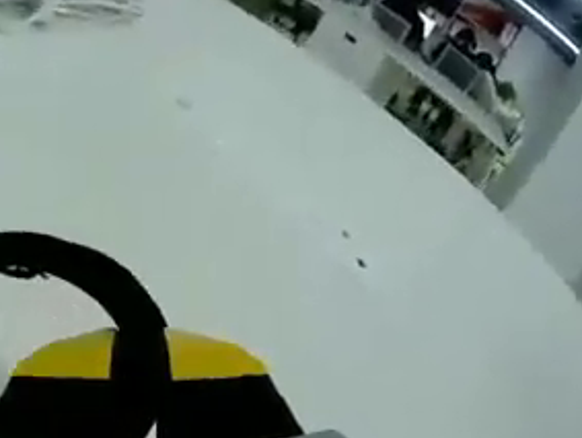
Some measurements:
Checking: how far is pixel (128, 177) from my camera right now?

about 305 millimeters

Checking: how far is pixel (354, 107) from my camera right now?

about 802 millimeters

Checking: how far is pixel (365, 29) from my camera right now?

about 2308 millimeters

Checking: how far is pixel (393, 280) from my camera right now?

about 421 millimeters

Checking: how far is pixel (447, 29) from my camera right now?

about 4196 millimeters

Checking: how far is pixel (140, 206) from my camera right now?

about 291 millimeters

